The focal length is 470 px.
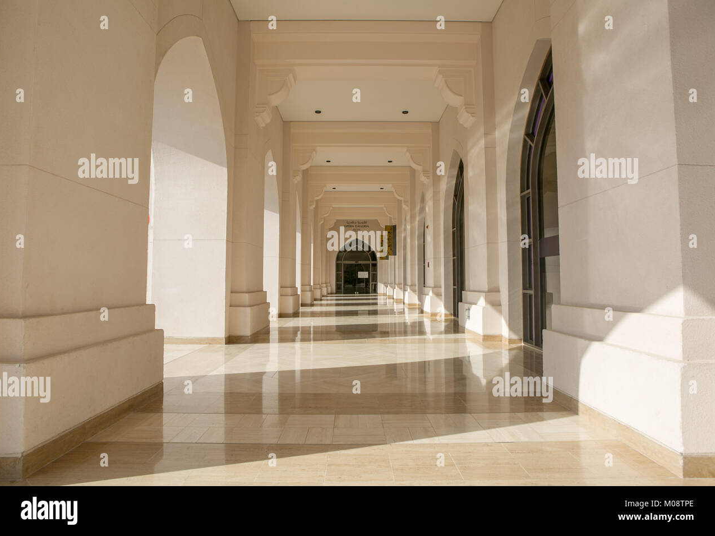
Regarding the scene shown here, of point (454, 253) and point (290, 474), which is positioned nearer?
point (290, 474)

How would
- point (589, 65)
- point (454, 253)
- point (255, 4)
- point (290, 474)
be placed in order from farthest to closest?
point (454, 253) > point (255, 4) > point (589, 65) > point (290, 474)

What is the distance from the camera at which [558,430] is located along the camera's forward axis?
131 inches

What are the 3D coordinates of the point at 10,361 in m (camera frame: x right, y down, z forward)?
(-1.91, 0.52, 2.57)

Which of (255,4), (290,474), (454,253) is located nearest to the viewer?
(290,474)

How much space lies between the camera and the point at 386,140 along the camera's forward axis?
13.8 metres

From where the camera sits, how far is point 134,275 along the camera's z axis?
408 centimetres

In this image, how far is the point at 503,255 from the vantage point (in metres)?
7.89

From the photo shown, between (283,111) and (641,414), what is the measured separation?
37.8 ft

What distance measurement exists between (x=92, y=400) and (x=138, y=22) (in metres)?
3.21

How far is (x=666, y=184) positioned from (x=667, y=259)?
0.45m

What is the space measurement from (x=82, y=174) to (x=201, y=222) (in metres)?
4.38

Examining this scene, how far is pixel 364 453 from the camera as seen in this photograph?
2887 millimetres

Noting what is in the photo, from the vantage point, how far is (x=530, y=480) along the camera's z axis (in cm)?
248

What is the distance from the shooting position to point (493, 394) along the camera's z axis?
4.38 metres

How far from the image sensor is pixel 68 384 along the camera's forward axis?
9.56 ft

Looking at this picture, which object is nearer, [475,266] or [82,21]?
[82,21]

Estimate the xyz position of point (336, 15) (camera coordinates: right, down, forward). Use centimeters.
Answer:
(-37, -436, 806)

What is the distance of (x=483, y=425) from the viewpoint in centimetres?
345

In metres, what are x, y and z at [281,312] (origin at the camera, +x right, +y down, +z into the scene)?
(-2.19, 1.26, 13.36)

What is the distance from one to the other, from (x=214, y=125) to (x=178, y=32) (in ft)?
6.61

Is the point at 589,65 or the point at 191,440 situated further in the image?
the point at 589,65

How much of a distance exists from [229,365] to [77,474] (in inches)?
130
